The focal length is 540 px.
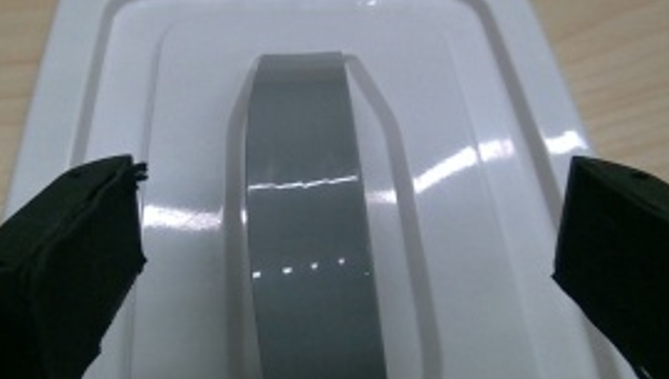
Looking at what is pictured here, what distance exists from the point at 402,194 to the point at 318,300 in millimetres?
66

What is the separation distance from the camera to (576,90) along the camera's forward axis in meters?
0.195

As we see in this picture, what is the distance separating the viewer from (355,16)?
194 mm

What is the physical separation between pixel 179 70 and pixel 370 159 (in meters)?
0.071

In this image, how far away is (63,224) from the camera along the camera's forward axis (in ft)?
0.234

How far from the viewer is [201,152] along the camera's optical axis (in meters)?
0.165

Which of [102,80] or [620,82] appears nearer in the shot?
[102,80]

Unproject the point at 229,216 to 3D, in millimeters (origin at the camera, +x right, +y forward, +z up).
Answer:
(-31, 158, -8)

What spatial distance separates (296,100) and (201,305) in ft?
0.202

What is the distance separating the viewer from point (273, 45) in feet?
0.602

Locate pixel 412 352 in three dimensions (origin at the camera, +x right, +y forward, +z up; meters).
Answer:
(0.020, 0.147, -0.043)

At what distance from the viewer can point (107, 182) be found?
0.271ft

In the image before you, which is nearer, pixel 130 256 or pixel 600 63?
pixel 130 256

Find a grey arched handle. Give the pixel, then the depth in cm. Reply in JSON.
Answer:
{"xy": [308, 169], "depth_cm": 11.8}

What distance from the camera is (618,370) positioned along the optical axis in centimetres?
15.0

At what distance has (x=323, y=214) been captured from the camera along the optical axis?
114 millimetres

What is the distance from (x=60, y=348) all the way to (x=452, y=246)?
0.382 ft
